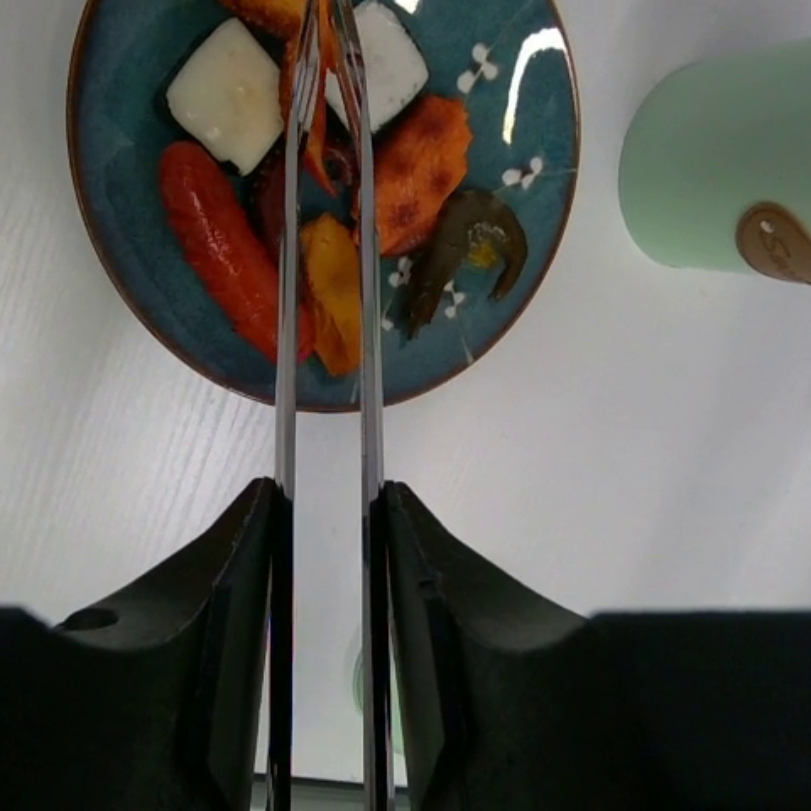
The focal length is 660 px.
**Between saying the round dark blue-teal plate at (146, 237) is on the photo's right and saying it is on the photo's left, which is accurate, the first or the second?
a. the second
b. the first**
a.

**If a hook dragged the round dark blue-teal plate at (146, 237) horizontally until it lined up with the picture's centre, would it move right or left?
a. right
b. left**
a.

